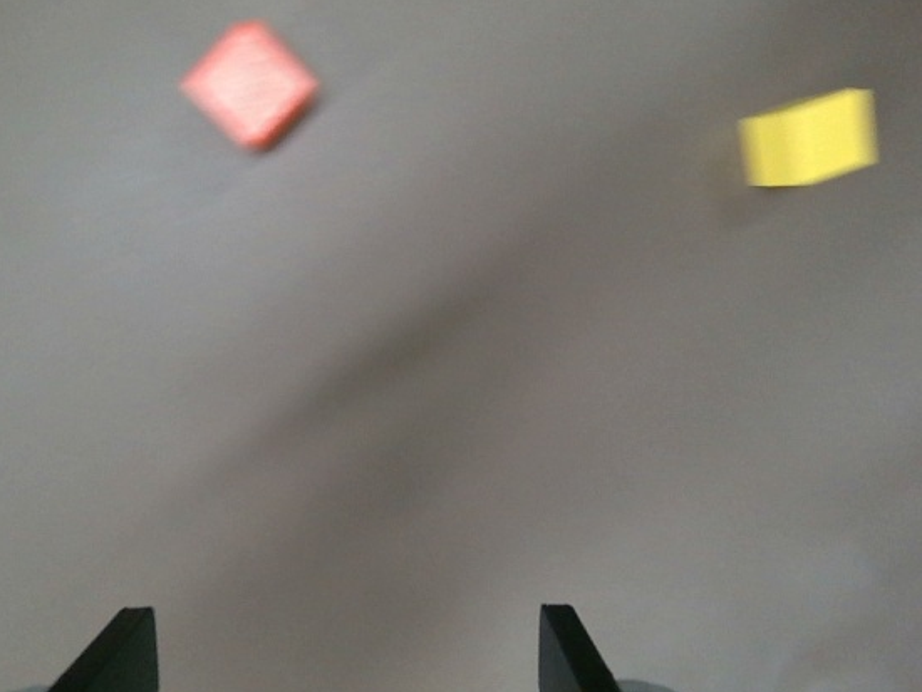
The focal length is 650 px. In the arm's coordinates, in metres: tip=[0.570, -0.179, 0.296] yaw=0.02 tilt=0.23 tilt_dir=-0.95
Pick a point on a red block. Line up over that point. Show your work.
Red block: at (248, 84)
Where the gripper would land: (318, 348)
Error right in the image ≈ -0.033 m
Error up in the image ≈ 0.165 m
Image right, in the arm's axes = (cos(yaw), sin(yaw)) = (cos(0.02), sin(0.02)) = (1.000, 0.020)
Image up, in the arm's axes = (-sin(yaw), cos(yaw)) = (-0.020, 1.000)
Move = error right × image right + error up × image up = -0.033 × (1.000, 0.020) + 0.165 × (-0.020, 1.000) = (-0.036, 0.164) m
Target = tip + move = (0.570, -0.179) + (-0.036, 0.164) = (0.534, -0.015) m
Distance to move = √((-0.036)² + 0.164²) = 0.168 m
Lined up before moving (within 0.02 m)? 0.168 ≥ 0.02, so no
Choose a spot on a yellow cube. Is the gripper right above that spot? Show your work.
Yellow cube: at (812, 139)
Where the gripper would land: (318, 348)
Error right in the image ≈ 0.326 m
Error up in the image ≈ 0.131 m
Image right, in the arm's axes = (cos(yaw), sin(yaw)) = (cos(0.02), sin(0.02)) = (1.000, 0.020)
Image up, in the arm's axes = (-sin(yaw), cos(yaw)) = (-0.020, 1.000)
Move = error right × image right + error up × image up = 0.326 × (1.000, 0.020) + 0.131 × (-0.020, 1.000) = (0.323, 0.138) m
Target = tip + move = (0.570, -0.179) + (0.323, 0.138) = (0.893, -0.041) m
Distance to move = √(0.323² + 0.138²) = 0.351 m
Lined up (within 0.02 m)? 0.351 ≥ 0.02, so no
